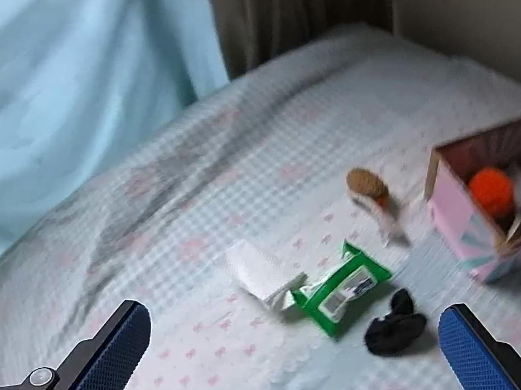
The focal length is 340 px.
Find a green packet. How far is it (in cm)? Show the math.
Location: (324, 300)
Edge pixels: (310, 316), (367, 256)
Span in pixels = sqrt((367 - 310)**2 + (316 - 256)**2) = 83 px
Physical span ~ 10.4 cm
Distance = focal length * physical span / span in pixels = 340 * 10.4 / 83 = 42.6 cm
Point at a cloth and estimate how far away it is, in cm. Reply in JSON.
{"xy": [49, 50], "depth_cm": 59.2}
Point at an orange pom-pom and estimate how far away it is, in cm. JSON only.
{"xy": [489, 186], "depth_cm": 42.0}
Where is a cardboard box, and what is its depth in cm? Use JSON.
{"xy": [483, 249], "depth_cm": 37.8}
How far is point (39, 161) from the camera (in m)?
0.71
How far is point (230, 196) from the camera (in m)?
0.57
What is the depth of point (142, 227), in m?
0.54
